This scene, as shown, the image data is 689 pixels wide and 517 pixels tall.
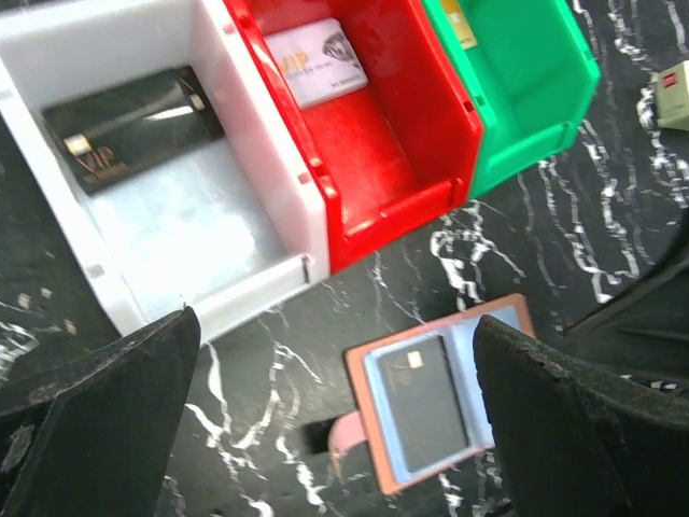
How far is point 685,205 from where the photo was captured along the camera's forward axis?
18.83 inches

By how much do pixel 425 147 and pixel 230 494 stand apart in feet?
0.88

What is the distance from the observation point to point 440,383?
1.110 ft

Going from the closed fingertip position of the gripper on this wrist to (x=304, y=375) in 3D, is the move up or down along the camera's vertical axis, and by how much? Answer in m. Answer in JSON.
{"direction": "down", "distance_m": 0.060}

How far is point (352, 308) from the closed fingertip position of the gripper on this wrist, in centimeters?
18.5

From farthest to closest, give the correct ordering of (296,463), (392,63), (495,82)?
(495,82), (392,63), (296,463)

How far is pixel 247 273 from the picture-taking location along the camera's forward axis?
1.007ft

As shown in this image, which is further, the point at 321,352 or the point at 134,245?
the point at 321,352

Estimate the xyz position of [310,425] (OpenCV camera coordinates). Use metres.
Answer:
(-0.023, 0.113, 0.311)

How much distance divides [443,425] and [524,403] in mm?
245

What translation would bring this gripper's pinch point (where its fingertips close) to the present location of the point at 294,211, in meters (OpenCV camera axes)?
(-0.025, -0.046, 0.118)

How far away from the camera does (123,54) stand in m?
0.26

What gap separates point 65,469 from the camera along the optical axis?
0.08 meters

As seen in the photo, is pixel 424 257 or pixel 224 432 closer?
pixel 224 432

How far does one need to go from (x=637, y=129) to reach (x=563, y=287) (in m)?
0.20

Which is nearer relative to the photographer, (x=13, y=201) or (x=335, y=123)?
(x=13, y=201)

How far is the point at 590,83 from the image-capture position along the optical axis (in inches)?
13.54

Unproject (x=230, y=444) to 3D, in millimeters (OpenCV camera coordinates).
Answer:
(-72, 118, 292)

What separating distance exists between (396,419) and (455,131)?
199 mm

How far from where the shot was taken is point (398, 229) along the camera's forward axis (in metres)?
0.32

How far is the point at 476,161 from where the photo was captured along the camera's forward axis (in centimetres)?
31.7

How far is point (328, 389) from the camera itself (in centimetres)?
31.9

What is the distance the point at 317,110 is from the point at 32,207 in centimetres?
19.4

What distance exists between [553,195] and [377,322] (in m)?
0.21

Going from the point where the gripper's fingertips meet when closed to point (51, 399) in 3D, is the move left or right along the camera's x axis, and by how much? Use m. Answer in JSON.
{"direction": "left", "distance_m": 0.045}

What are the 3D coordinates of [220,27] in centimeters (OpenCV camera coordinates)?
(-6.5, -12.1, 24.3)

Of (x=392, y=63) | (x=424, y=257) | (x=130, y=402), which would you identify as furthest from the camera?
(x=424, y=257)
